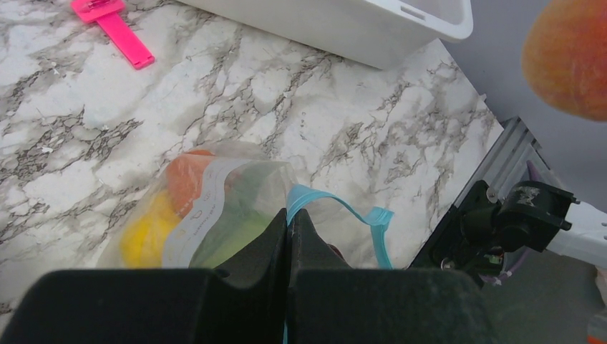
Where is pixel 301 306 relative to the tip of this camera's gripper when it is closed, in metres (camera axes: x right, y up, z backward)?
(0.007, 0.005, 0.118)

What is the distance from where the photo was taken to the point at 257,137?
0.40 m

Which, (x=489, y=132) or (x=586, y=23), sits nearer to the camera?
(x=586, y=23)

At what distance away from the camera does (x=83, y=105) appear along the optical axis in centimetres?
32.9

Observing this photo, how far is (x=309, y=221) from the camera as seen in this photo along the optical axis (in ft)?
0.41

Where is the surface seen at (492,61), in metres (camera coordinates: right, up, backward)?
(0.375, 0.230, -0.621)

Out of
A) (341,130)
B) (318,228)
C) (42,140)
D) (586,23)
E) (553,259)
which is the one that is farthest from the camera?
(553,259)

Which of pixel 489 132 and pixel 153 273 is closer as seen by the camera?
pixel 153 273

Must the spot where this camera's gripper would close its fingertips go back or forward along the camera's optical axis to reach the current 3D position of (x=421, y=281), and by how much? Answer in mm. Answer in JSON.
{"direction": "back", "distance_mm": 116}

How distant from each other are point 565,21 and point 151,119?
1.201 ft

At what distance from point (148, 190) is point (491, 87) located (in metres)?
0.68

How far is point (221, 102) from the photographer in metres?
0.40

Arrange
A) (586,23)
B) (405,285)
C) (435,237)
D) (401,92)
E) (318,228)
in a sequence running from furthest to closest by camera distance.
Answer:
(401,92) → (435,237) → (318,228) → (586,23) → (405,285)

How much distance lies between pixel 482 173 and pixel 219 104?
485 millimetres

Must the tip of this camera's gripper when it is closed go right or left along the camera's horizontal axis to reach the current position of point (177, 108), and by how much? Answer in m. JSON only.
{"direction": "left", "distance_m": 0.147}

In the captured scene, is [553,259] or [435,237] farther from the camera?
[553,259]

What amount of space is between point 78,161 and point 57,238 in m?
0.08

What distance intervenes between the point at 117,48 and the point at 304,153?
256mm

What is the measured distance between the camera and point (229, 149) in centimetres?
37.7

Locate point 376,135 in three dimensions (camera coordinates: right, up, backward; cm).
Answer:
(11.0, 6.4, -49.1)

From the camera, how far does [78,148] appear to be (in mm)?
318

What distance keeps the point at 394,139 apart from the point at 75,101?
42.8 centimetres

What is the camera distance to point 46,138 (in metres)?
0.31

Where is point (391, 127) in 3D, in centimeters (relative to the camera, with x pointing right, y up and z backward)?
(14.0, 8.0, -50.9)

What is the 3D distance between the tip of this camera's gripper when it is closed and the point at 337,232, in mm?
284

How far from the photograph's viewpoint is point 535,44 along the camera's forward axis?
15.4 cm

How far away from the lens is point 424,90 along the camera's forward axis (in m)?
0.56
